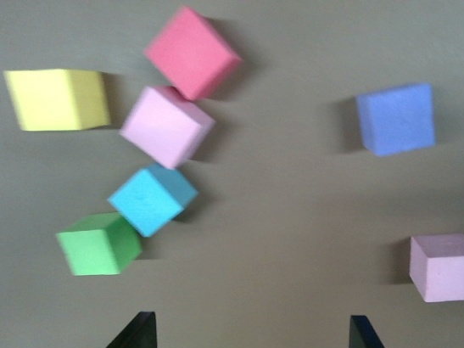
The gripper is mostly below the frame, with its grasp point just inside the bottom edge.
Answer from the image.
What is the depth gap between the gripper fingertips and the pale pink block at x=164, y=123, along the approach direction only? About 17.9 cm
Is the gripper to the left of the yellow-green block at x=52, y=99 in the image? No
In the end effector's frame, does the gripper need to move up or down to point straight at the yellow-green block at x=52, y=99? Up
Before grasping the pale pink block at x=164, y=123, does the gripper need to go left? Yes
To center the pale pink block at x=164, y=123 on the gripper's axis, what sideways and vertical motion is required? Left 10.0 cm; up 13.2 cm
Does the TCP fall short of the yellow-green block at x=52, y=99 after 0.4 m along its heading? No
